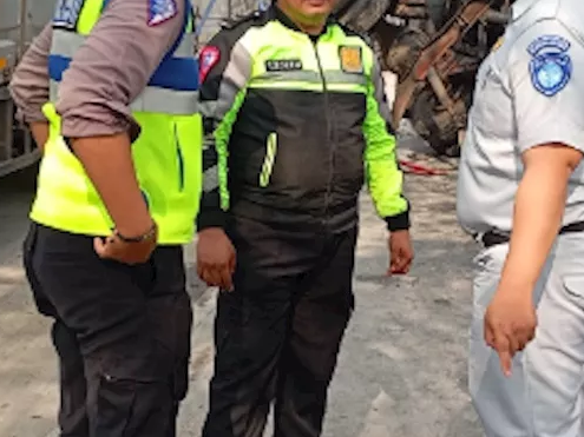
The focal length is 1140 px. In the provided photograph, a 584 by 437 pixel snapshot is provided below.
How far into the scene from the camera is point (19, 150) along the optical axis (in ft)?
24.8

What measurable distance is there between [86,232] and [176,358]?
353 mm

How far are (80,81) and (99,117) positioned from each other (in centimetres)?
8

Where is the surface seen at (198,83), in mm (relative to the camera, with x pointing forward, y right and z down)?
(2669, -216, -316)

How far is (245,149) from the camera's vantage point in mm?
3258

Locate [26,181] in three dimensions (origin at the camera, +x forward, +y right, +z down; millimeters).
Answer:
(9325, -2132, -296)

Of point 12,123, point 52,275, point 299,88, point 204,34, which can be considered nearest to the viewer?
point 52,275

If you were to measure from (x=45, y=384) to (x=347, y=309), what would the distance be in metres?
1.84

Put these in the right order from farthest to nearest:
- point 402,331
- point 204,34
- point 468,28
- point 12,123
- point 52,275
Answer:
point 204,34 > point 468,28 > point 12,123 > point 402,331 > point 52,275

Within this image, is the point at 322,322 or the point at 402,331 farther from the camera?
the point at 402,331

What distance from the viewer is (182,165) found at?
2551mm

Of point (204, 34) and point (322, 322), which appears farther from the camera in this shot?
point (204, 34)

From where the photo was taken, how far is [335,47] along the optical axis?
3.28 metres

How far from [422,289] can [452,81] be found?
14.0ft

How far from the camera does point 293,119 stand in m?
3.22

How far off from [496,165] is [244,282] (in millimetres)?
909

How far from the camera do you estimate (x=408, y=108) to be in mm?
11671

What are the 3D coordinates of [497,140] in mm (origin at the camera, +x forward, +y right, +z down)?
(2654, 480, -182)

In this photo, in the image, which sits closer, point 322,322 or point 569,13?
point 569,13

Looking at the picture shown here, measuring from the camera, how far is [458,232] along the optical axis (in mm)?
8063

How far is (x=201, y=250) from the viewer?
3173 mm

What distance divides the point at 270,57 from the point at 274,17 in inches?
5.5

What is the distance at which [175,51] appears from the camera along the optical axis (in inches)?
97.0
